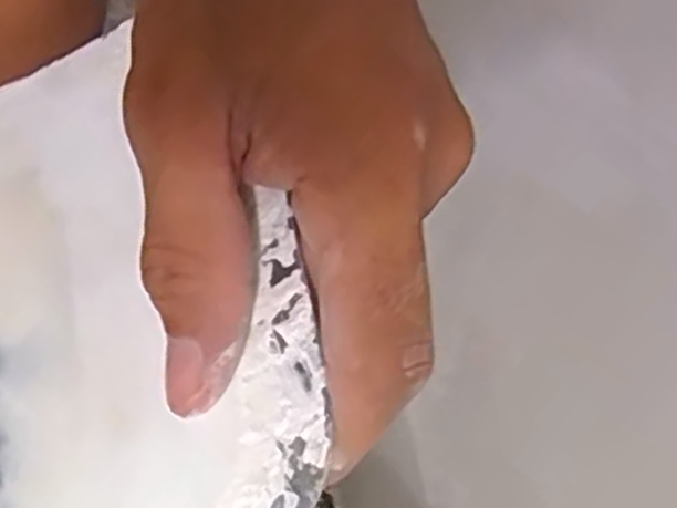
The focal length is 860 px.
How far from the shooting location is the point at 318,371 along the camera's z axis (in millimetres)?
176

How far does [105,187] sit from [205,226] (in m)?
0.052

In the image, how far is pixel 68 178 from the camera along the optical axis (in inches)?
8.63

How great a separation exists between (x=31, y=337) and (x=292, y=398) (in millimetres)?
74

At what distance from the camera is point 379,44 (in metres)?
0.167

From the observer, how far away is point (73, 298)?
0.673 ft

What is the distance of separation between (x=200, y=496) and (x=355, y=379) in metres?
0.042

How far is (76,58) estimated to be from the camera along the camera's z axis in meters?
0.232

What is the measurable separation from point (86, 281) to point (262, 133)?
0.216 ft

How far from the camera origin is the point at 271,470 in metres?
0.172

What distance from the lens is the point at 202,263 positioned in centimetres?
17.2

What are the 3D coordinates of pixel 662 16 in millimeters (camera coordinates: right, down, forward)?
(76, -56, 213)

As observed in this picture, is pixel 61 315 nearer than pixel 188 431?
No

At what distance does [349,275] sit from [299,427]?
3.5 centimetres

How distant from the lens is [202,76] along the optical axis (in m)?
0.171

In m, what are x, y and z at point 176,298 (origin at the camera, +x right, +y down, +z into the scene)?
(-0.033, 0.009, 0.173)

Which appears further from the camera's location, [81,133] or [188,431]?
[81,133]

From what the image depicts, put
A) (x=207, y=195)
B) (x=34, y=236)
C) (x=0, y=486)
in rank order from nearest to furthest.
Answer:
(x=207, y=195) → (x=0, y=486) → (x=34, y=236)

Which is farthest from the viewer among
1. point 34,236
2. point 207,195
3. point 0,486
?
point 34,236

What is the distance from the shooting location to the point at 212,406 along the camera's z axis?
178 mm

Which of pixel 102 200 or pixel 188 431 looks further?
pixel 102 200

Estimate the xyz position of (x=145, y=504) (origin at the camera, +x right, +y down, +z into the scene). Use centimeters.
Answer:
(-4.1, 5.3, 17.8)

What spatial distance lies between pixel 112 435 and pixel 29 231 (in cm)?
6.4
